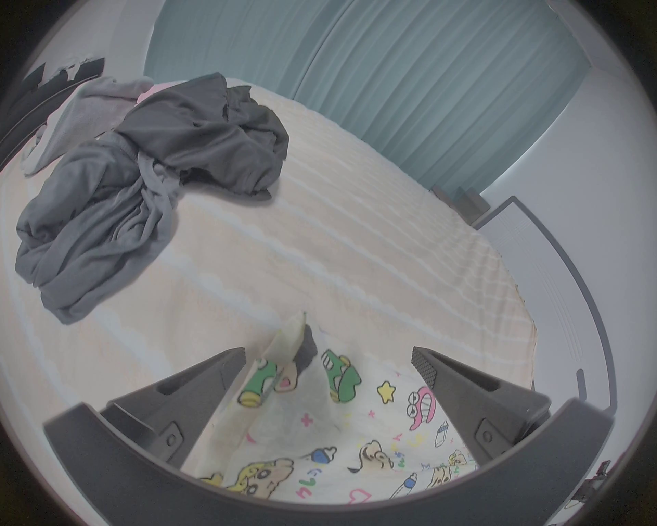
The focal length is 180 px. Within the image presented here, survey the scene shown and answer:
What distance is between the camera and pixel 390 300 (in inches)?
9.53

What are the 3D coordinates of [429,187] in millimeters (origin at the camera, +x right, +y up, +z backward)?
(890, 661, -1354)

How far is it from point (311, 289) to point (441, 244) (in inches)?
20.03

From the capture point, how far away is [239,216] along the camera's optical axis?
19.6 cm

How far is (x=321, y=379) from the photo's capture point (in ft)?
0.425

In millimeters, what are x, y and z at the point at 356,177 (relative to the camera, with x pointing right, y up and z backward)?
(79, 237, -460)

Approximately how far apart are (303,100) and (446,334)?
1.534 metres

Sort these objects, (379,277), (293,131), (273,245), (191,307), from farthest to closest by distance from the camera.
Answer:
(293,131) > (379,277) > (273,245) > (191,307)

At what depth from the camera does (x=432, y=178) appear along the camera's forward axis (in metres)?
1.288

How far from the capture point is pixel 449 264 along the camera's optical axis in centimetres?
45.4

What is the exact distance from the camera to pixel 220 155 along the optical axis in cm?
15.4

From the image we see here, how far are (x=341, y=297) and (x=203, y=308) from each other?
0.463 ft

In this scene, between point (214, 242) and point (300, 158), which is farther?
point (300, 158)

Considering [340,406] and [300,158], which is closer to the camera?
[340,406]

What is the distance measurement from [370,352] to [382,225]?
0.263m

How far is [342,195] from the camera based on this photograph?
35.2 centimetres

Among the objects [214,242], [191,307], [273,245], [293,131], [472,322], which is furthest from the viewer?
[293,131]

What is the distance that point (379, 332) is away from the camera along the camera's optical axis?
7.89 inches

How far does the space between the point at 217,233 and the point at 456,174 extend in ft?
5.721

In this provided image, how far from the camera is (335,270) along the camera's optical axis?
22.3 centimetres

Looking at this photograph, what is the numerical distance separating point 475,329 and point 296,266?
442 mm

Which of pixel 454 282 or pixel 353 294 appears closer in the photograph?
pixel 353 294

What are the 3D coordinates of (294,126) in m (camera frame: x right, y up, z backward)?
(-0.108, 0.442, -0.486)
